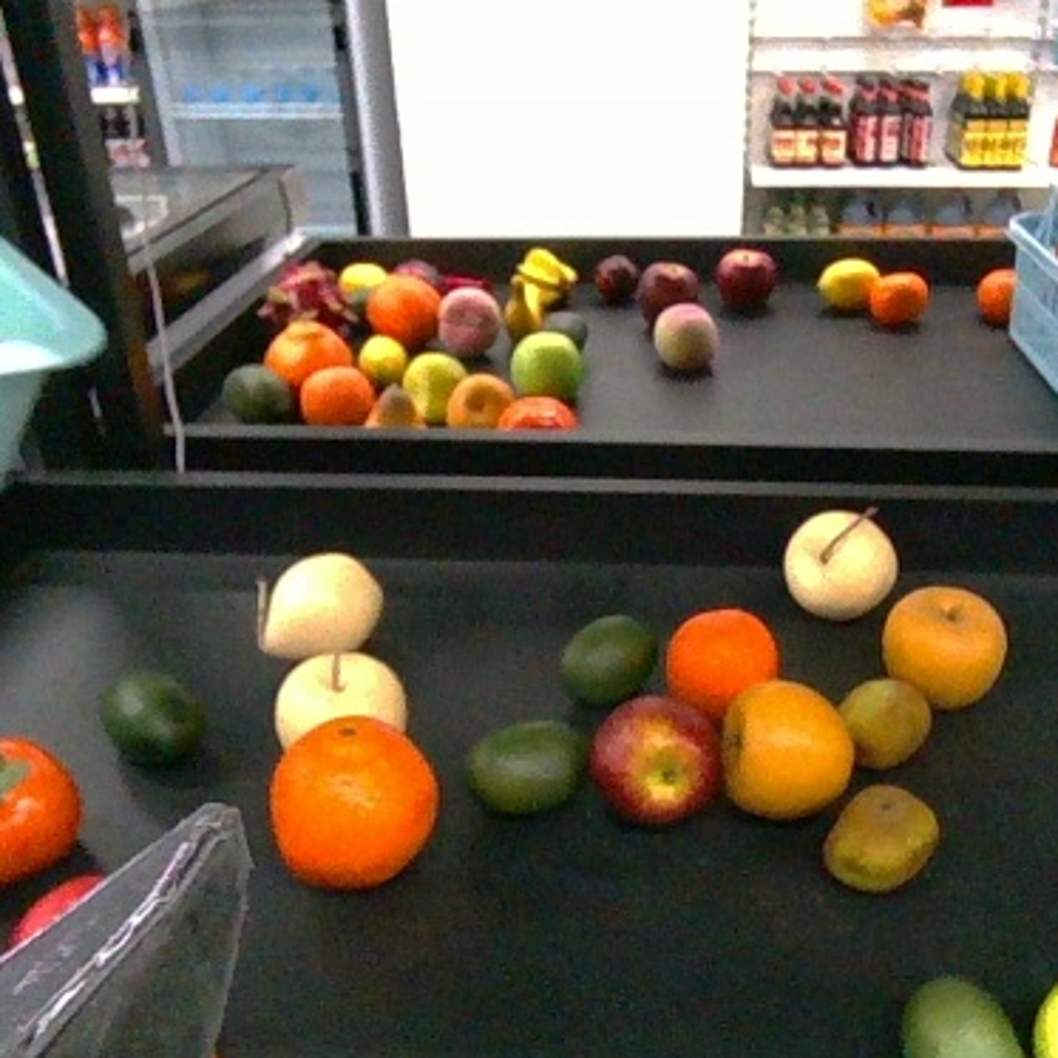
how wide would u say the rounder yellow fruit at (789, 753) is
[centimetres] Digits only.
8.1
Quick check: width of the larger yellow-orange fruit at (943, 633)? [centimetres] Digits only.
8.4
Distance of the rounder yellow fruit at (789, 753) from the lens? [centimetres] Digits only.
68.4
